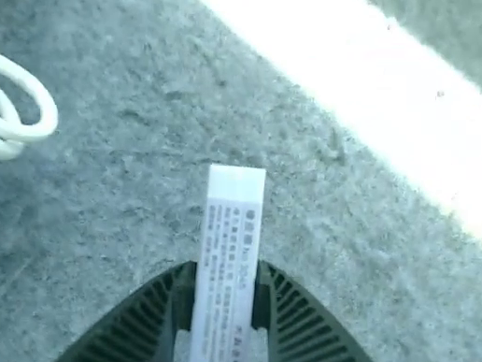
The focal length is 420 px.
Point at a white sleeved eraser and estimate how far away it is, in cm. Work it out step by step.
Location: (233, 241)
Edges: (196, 279), (254, 285)
Span in pixels = sqrt((254 - 196)**2 + (285 - 279)**2) = 58 px
Actual span ~ 1.7 cm
Distance = focal length * actual span / span in pixels = 420 * 1.7 / 58 = 12.3 cm
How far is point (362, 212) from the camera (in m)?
0.197
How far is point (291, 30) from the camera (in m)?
0.205
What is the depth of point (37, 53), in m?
0.194
